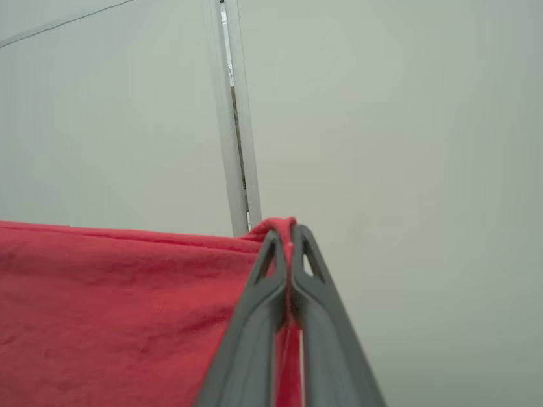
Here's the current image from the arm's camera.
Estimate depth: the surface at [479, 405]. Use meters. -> 0.666
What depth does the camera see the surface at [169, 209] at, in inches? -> 32.5
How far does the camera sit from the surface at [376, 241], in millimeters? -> 685
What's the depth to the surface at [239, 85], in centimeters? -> 62.2
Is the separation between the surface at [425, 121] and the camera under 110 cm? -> yes
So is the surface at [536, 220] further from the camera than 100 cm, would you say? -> no
